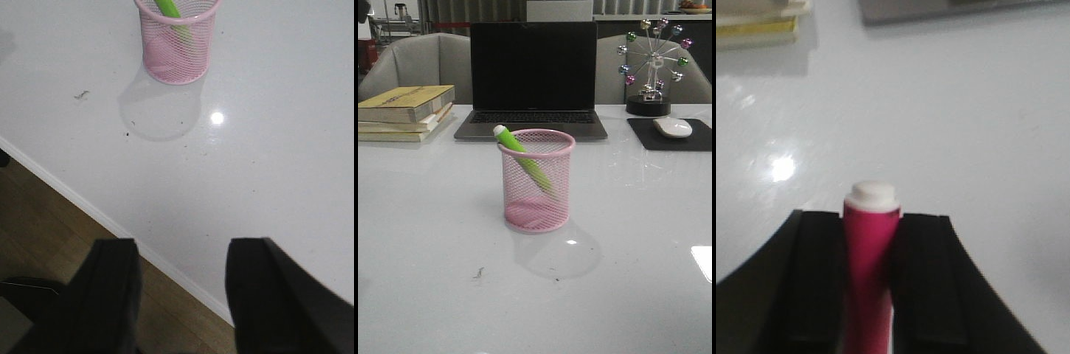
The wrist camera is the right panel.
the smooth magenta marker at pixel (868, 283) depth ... 111 millimetres
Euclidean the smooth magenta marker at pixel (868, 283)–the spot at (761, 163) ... 255 millimetres
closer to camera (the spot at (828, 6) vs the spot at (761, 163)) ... the spot at (761, 163)
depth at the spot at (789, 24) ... 385 millimetres
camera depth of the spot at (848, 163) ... 349 millimetres
